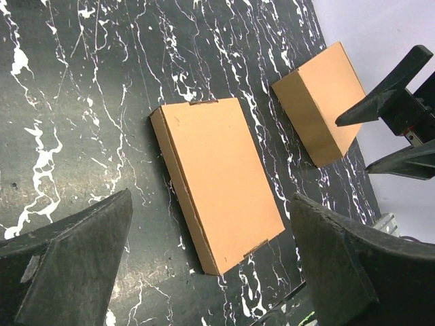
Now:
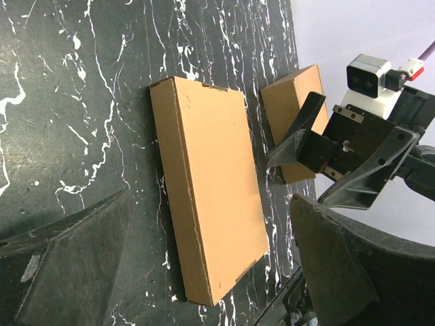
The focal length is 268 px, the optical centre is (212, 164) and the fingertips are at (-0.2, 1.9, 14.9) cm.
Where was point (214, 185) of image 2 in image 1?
[211, 181]
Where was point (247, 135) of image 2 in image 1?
[247, 133]
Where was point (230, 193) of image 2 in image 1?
[229, 185]
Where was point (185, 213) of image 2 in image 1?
[187, 206]
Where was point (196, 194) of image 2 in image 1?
[193, 190]
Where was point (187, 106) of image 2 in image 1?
[177, 125]
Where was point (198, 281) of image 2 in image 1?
[206, 257]
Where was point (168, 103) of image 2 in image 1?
[161, 126]
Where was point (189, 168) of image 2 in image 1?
[184, 172]
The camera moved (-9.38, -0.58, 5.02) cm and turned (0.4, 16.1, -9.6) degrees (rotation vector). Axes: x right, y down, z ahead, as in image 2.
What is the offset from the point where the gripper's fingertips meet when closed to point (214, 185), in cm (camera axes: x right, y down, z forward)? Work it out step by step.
Match in image 1: (211, 181)
Lens distortion: small
With the camera's turn undone = (211, 181) rotated by (-0.4, -16.1, 9.6) degrees = (131, 177)
Shift in x = 131 - 214 = -83 px
Pixels from centre = 131 - 212 = -81 px
Depth = (focal length * move right - pixels from centre * move ahead) / shift = (268 * (-9.38) - (-81) * 5.02) / (-83) = (-2513.84 - (-406.62)) / (-83) = -2107.22 / (-83) = 25.4 cm
Right of the camera = (x - centre x) * depth / focal length = (214 - 212) * 25.4 / 268 = 0.2 cm
Down from the camera = (y - centre y) * depth / focal length = (185 - 164) * 25.4 / 268 = 2.0 cm
From the fingertips = (right, down, depth) - fingertips = (0.2, 2.0, 25.4) - (-0.2, 1.9, 14.9) = (0.4, 0.1, 10.5) cm
Would the fingertips close on that exact spot? no
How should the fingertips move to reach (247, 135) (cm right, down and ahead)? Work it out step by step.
Match in image 1: (247, 133)
Lens distortion: small
With the camera's turn undone = (247, 133) rotated by (-0.4, -16.1, 9.6) degrees = (176, 135)
Shift in x = 176 - 247 = -71 px
Pixels from centre = 176 - 212 = -36 px
Depth = (focal length * move right - pixels from centre * move ahead) / shift = (268 * (-9.38) - (-36) * 5.02) / (-71) = (-2513.84 - (-180.72)) / (-71) = -2333.12 / (-71) = 32.9 cm
Right of the camera = (x - centre x) * depth / focal length = (247 - 212) * 32.9 / 268 = 4.3 cm
Down from the camera = (y - centre y) * depth / focal length = (135 - 164) * 32.9 / 268 = -3.6 cm
From the fingertips = (right, down, depth) - fingertips = (4.3, -3.6, 32.9) - (-0.2, 1.9, 14.9) = (4.5, -5.5, 18.0) cm
Would the fingertips close on that exact spot? no
